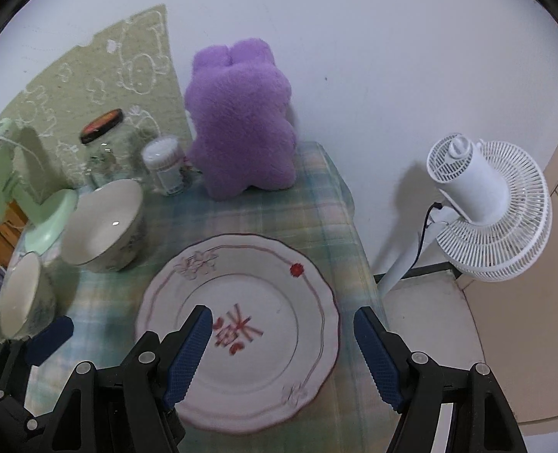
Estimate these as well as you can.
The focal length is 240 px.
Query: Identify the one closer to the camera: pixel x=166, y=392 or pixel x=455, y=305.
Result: Pixel x=166, y=392
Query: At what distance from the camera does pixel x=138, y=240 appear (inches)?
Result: 8.8 in
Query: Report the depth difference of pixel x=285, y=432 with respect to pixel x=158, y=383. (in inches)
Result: 3.1 in
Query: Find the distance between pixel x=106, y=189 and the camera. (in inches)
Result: 9.7 in
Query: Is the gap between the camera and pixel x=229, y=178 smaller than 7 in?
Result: No
